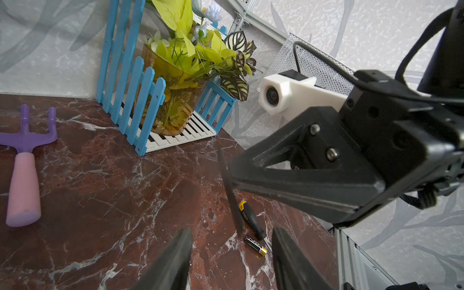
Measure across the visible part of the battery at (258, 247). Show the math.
True span ≈ 5.2 cm
Edges: (246, 237), (266, 253)
Apparent span = √((266 − 246)² + (253 − 237)²) = 26 px
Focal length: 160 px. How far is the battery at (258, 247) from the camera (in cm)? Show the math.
Depth = focal length × true span ÷ apparent span = 160 × 5.2 ÷ 26 = 32.0 cm
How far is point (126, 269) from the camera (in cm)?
21.4
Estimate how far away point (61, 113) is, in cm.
33.2
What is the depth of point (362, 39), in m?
0.485
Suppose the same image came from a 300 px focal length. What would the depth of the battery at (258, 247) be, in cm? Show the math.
Depth = focal length × true span ÷ apparent span = 300 × 5.2 ÷ 26 = 60.0 cm
